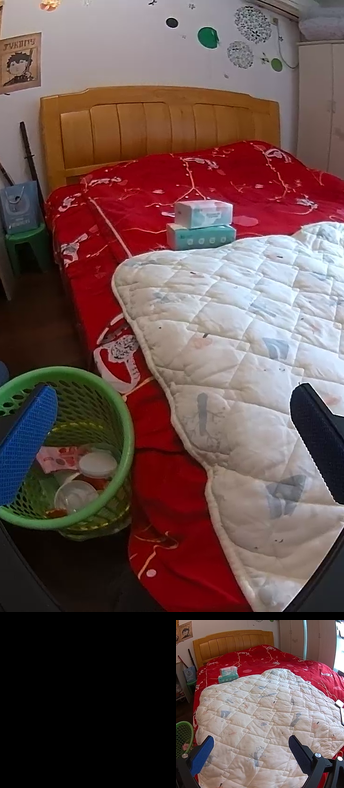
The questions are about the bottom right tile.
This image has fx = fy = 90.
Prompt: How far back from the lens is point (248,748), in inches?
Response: 9 in

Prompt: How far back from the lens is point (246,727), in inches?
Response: 12 in

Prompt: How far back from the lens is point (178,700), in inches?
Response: 51 in

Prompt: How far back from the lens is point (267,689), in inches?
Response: 21 in

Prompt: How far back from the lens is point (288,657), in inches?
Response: 54 in

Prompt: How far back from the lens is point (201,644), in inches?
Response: 48 in

